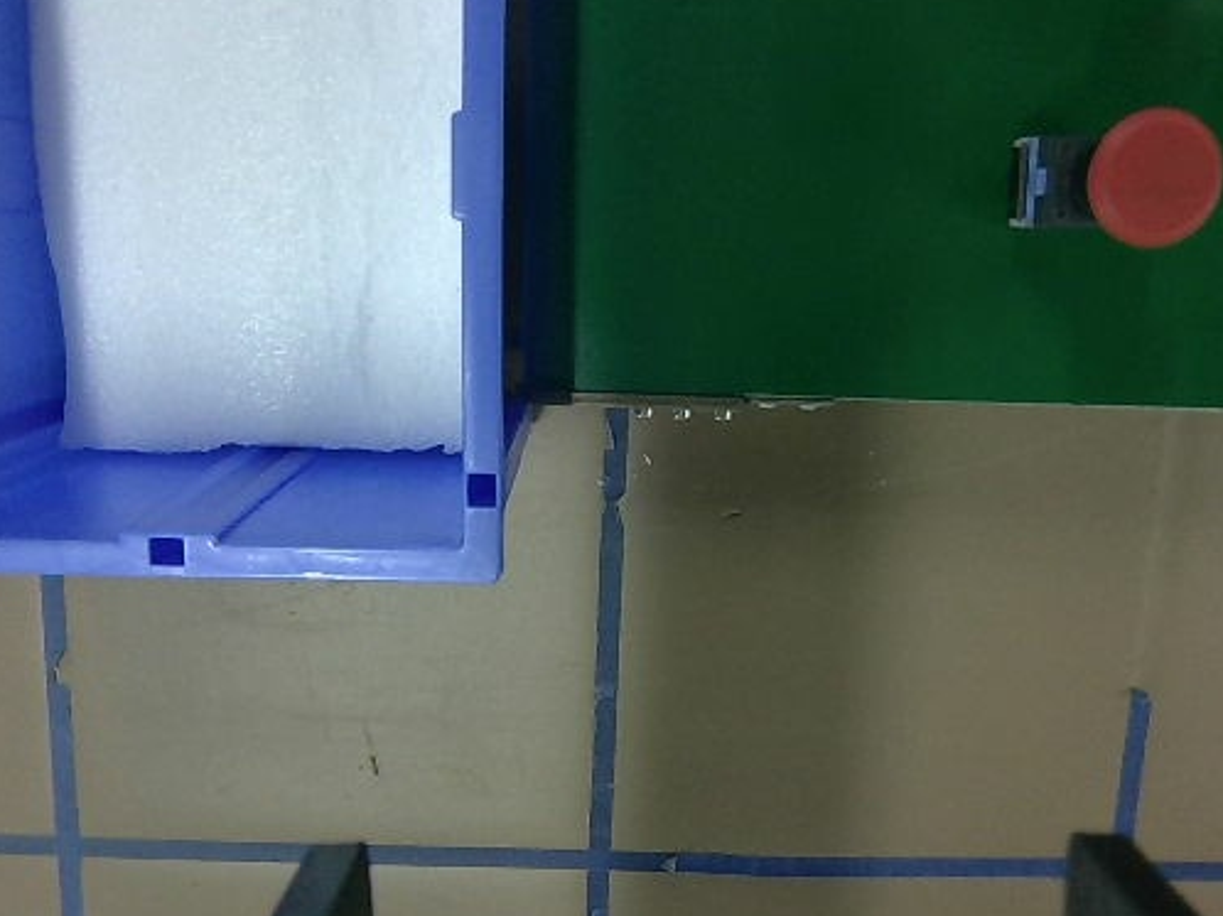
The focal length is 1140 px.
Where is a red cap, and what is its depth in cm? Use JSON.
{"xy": [1157, 170], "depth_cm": 33.0}
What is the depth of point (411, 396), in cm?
44.3
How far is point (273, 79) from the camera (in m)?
0.416
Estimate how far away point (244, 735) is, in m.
0.508
